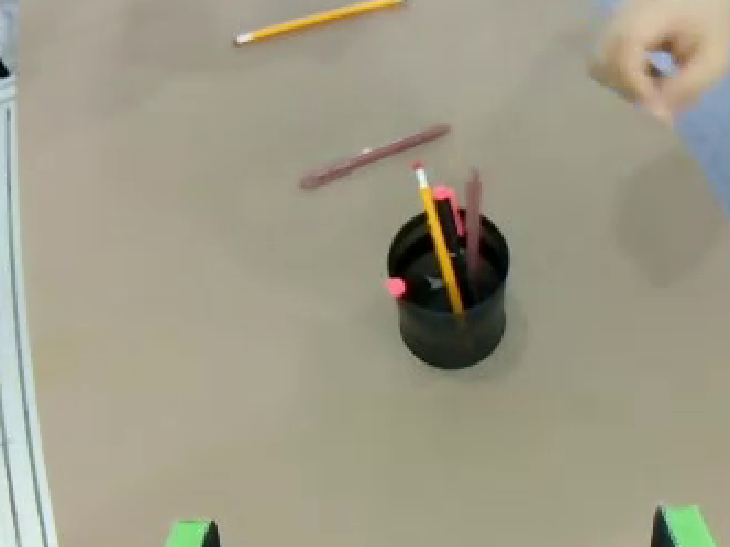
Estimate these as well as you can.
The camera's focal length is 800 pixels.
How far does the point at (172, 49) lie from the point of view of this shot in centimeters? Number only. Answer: 80.4
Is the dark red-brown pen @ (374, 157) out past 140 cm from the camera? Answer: no
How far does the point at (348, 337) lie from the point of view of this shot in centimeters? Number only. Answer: 62.4
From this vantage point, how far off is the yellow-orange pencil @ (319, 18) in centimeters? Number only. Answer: 78.8
